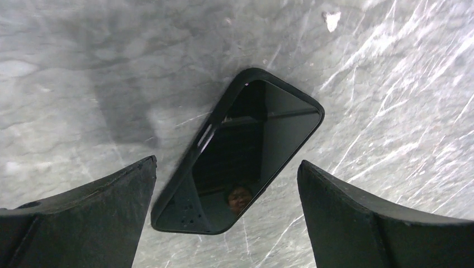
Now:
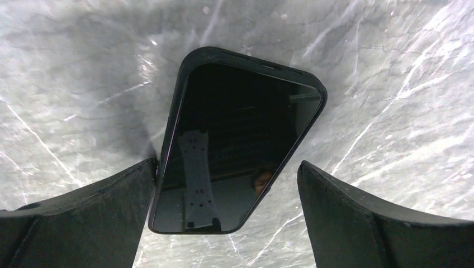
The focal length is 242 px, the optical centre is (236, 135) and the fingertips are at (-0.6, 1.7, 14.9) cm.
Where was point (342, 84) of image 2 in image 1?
[342, 107]
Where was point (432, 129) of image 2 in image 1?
[398, 137]
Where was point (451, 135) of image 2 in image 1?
[411, 142]
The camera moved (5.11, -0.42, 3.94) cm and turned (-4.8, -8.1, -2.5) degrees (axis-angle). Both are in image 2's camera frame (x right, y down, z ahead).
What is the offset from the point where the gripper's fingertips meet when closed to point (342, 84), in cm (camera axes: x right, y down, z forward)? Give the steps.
Same point in image 1: (342, 107)
Lens distortion: small
With the camera's turn undone = (342, 107) rotated by (4.8, 8.1, 2.5) degrees = (389, 89)
Parallax in x = 389 − 342 = 47 px
Pixels from centre = 389 − 236 = 153 px
Depth = (focal length × move right − pixels from centre × move ahead) / parallax = (242 × 5.11 − 153 × 3.94) / 47 = (1236.62 − 602.82) / 47 = 633.8 / 47 = 13.5 cm
Right of the camera = (x − centre x) × depth / focal length = (342 − 236) × 13.5 / 242 = 5.9 cm
Down from the camera = (y − centre y) × depth / focal length = (84 − 135) × 13.5 / 242 = -2.8 cm
From the fingertips = (right, down, depth) − fingertips = (5.9, -2.8, 13.5) − (-0.6, 1.7, 14.9) = (6.5, -4.5, -1.4) cm
Would the fingertips close on that exact spot? no
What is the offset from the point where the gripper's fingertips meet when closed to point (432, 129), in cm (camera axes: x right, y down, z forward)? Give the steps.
Same point in image 1: (398, 137)
Lens distortion: small
With the camera's turn undone = (398, 137) rotated by (4.8, 8.1, 2.5) degrees = (454, 124)
Parallax in x = 454 − 432 = 22 px
Pixels from centre = 454 − 236 = 218 px
Depth = (focal length × move right − pixels from centre × move ahead) / parallax = (242 × 5.11 − 218 × 3.94) / 22 = (1236.62 − 858.92) / 22 = 377.7 / 22 = 17.2 cm
Right of the camera ≈ 14.1 cm
Down from the camera ≈ -0.5 cm
From the fingertips = (right, down, depth) − fingertips = (14.1, -0.5, 17.2) − (-0.6, 1.7, 14.9) = (14.7, -2.2, 2.3) cm
Would the fingertips close on that exact spot? no
